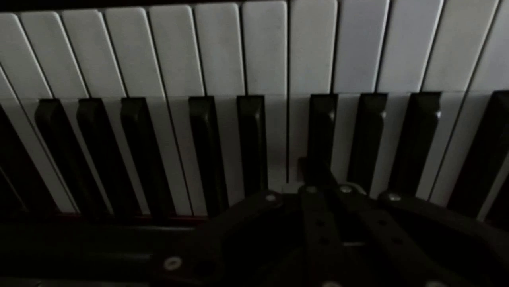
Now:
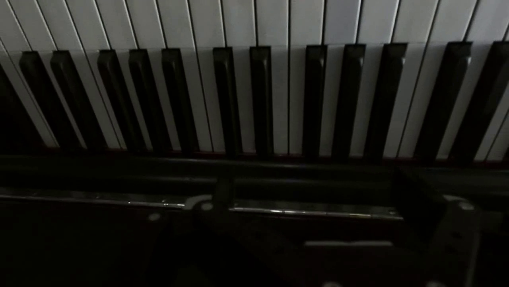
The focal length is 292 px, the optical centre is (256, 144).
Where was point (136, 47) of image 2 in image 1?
[88, 96]
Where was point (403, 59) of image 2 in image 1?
[438, 113]
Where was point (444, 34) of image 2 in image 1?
[489, 81]
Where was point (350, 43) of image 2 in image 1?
[367, 92]
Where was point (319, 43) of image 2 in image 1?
[327, 91]
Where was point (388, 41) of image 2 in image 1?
[416, 90]
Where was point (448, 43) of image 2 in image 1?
[494, 92]
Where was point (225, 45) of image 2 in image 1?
[204, 94]
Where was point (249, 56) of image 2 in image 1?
[236, 107]
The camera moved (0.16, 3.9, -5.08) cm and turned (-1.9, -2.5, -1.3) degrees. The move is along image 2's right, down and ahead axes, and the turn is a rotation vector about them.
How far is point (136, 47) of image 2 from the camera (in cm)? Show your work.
Same point in image 1: (88, 96)
Lens distortion: small
Without the rotation = (88, 96) rotated by (1.9, 2.5, 1.3) degrees = (105, 84)
Shift in y = 84 - 47 = 37 px
Pixels from centre = 84 - 144 = -60 px
Depth = (focal length × move down - pixels from centre × move ahead) / shift = (292 × 3.9 - (-60) × (-5.08)) / 37 = (1138.8 - 304.8) / 37 = 834 / 37 = 22.5 cm
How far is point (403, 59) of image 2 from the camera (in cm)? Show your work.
Same point in image 1: (438, 113)
Lens distortion: small
Without the rotation = (438, 113) rotated by (1.9, 2.5, 1.3) degrees = (458, 107)
Shift in x = 458 - 403 = 55 px
Pixels from centre = 458 - 256 = 202 px
Depth = (focal length × move right - pixels from centre × move ahead) / shift = (292 × 0.16 - 202 × (-5.08)) / 55 = (46.72 - (-1026.16)) / 55 = 1072.88 / 55 = 19.5 cm
